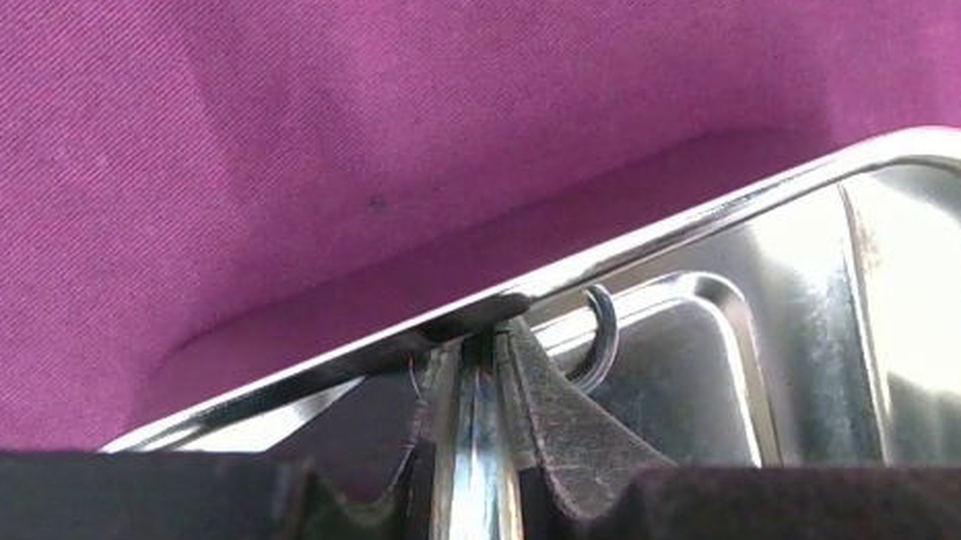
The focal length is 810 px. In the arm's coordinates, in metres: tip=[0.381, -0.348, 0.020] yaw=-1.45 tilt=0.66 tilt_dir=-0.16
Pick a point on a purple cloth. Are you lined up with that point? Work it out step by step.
Purple cloth: at (196, 19)
Going straight down, the gripper lands at: (471, 326)
Gap right in the picture ≈ -0.046 m
Gap up in the picture ≈ 0.055 m
Picture right, in the arm's axes = (cos(yaw), sin(yaw)) = (cos(-1.45), sin(-1.45)) = (0.121, -0.993)
Picture up, in the arm's axes = (-sin(yaw), cos(yaw)) = (0.993, 0.121)
Move = gap right × picture right + gap up × picture up = -0.046 × (0.121, -0.993) + 0.055 × (0.993, 0.121) = (0.049, 0.052) m
Goal = tip + move = (0.381, -0.348) + (0.049, 0.052) = (0.430, -0.296) m
Distance to move = √(0.049² + 0.052²) = 0.071 m
Lined up (within 0.02 m)? 0.071 ≥ 0.02, so no
